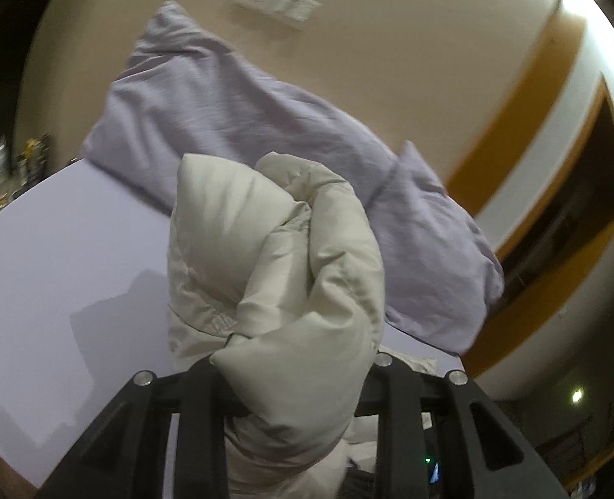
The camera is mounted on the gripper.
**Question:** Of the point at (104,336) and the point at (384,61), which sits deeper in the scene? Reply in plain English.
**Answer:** The point at (384,61), by depth.

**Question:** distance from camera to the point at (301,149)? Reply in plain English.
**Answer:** Its depth is about 424 mm.

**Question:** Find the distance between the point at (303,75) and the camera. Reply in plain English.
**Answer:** The camera is 458 mm from the point at (303,75).

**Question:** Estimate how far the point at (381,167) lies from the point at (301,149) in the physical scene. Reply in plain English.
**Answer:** approx 180 mm

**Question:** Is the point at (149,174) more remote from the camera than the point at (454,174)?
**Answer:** no

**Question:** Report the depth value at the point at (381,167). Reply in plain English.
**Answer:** Roughly 498 mm from the viewpoint.

